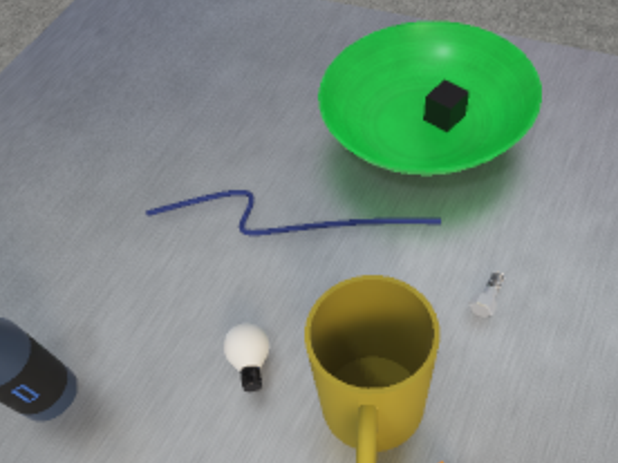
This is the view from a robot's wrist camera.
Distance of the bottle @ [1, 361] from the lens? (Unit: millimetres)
Looks like 321 mm.
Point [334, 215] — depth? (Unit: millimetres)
The depth is 463 mm.
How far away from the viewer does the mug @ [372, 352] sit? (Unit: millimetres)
Roughly 369 mm from the viewpoint.
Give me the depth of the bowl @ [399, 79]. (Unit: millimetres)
Roughly 545 mm from the viewpoint.
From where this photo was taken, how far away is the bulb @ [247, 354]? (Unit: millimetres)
Looks like 361 mm.
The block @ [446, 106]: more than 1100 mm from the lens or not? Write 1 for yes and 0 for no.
0
